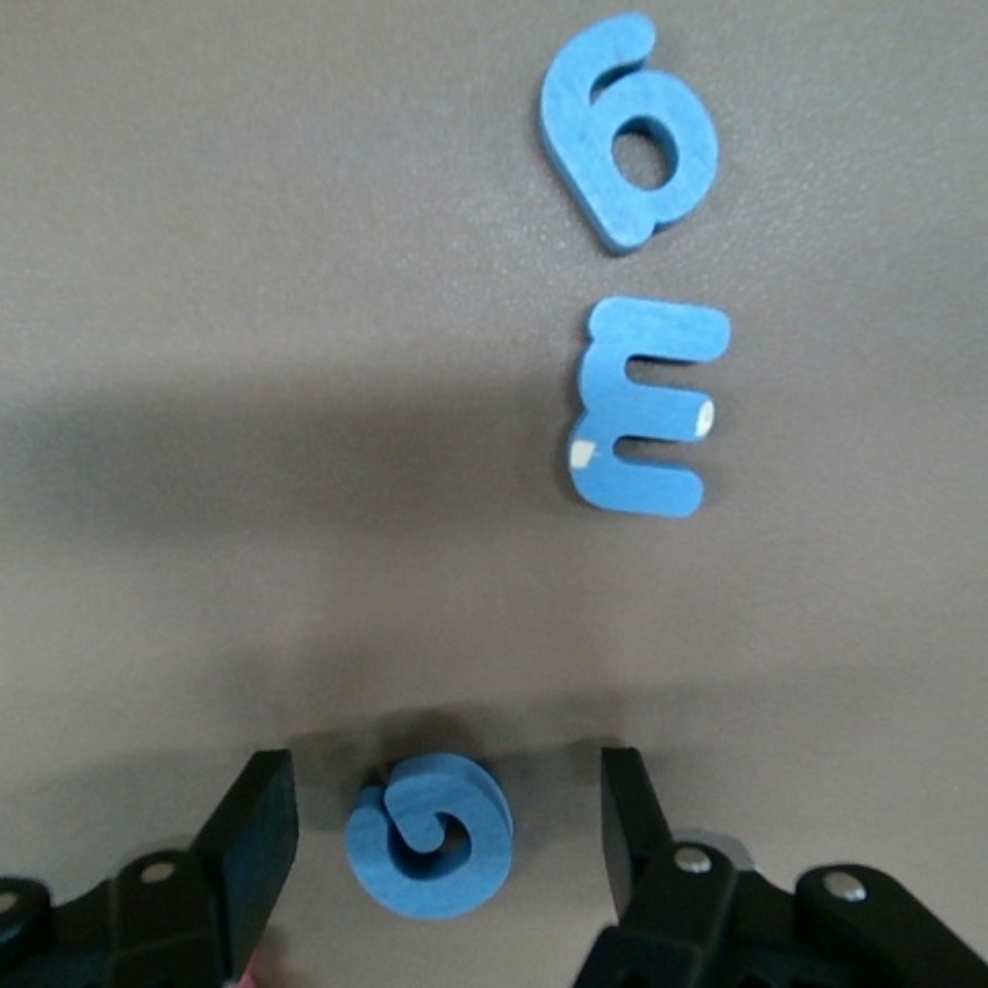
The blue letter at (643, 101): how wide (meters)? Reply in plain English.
The width of the blue letter at (643, 101) is 0.024 m.
